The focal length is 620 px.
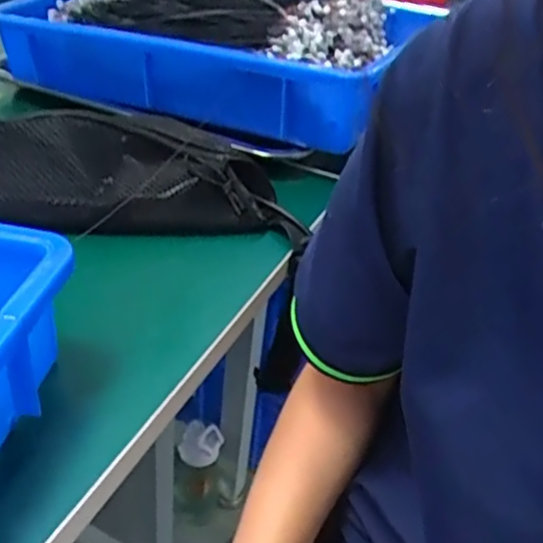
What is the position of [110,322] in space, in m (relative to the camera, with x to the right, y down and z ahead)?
(-0.128, 0.040, 0.492)

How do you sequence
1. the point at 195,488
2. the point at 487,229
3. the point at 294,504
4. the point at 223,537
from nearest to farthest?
the point at 487,229
the point at 294,504
the point at 195,488
the point at 223,537

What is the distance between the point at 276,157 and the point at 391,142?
249 mm

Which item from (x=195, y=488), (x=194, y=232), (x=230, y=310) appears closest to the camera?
(x=194, y=232)

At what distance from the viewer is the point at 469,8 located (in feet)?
0.898

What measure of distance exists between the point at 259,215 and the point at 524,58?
0.852ft

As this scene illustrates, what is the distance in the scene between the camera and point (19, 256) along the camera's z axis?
0.333 m

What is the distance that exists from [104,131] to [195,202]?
89mm

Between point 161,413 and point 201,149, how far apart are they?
22.8cm

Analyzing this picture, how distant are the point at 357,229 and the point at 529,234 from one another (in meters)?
0.094

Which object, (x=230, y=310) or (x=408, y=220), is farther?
(x=230, y=310)

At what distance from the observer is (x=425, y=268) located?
0.289 m

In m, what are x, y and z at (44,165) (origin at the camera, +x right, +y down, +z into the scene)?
(-0.177, -0.082, 0.480)

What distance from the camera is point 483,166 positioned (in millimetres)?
268

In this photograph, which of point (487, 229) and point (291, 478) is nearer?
point (487, 229)

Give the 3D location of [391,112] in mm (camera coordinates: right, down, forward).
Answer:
(56, -74, 293)

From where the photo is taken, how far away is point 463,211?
27.4cm

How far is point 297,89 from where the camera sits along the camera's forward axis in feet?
1.734

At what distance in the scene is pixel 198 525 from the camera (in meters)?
1.074

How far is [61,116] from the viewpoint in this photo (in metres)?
0.467

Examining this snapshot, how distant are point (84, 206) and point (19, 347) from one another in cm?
19.3

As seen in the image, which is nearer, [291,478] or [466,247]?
[466,247]

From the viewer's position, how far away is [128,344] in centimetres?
51.4
